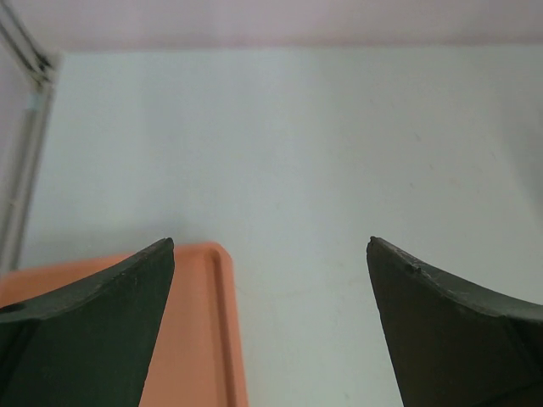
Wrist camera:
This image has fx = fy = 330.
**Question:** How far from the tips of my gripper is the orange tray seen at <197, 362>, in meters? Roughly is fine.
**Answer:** About 0.23 m.

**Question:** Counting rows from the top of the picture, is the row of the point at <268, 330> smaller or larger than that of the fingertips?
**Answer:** Larger.

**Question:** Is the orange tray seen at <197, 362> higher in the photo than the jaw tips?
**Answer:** No.

